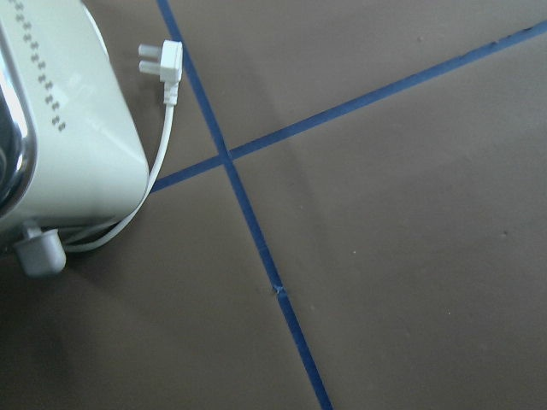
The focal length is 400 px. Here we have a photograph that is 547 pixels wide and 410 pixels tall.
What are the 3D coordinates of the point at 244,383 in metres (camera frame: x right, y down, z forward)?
(-0.027, 0.162, 0.365)

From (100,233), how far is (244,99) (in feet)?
0.604

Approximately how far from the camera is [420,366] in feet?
1.166

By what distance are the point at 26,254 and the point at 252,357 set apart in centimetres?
21.1

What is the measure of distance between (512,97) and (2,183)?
39.3 centimetres

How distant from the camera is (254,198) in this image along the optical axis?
36.9 centimetres

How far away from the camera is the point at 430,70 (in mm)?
362

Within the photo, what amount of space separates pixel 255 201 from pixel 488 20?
0.268m

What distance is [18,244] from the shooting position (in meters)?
0.240

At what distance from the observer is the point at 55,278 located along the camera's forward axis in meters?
0.380

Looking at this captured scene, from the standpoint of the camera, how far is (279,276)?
36.6 cm

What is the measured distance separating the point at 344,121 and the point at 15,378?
396mm

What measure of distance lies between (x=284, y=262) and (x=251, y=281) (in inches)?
1.37

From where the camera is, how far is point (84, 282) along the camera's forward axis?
378 millimetres

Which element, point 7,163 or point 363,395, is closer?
point 7,163

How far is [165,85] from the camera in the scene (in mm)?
360

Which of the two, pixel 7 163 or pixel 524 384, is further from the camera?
pixel 524 384

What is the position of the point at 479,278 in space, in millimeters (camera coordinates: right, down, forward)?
(183, 64, 354)

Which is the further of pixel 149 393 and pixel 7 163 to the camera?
pixel 149 393

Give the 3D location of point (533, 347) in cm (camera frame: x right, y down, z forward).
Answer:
(23.0, 12.4, 35.0)

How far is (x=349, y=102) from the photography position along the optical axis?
1.200 feet
